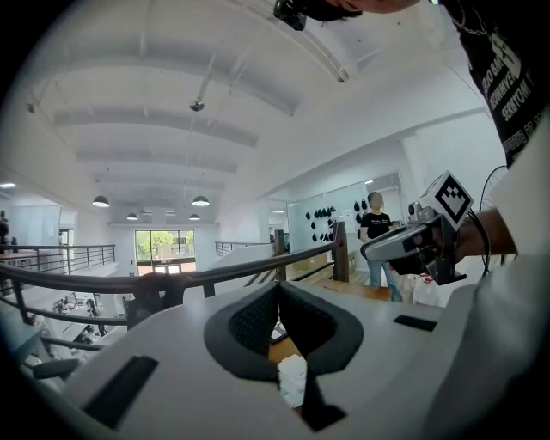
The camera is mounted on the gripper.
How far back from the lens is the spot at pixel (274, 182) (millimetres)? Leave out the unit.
2769

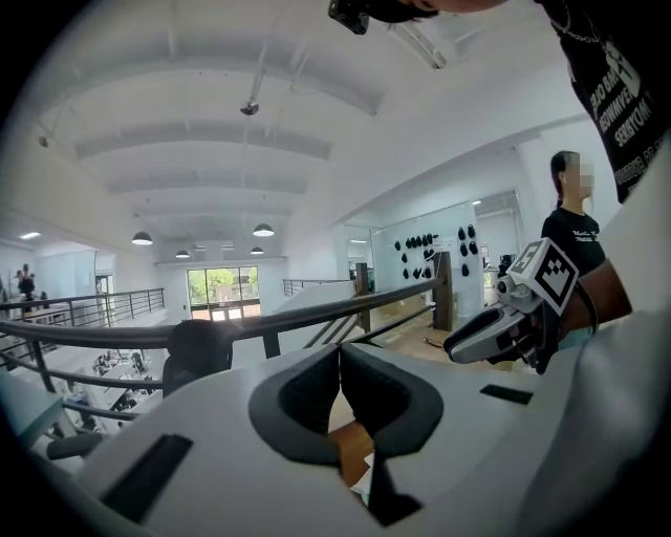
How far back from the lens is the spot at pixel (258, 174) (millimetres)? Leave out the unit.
3262

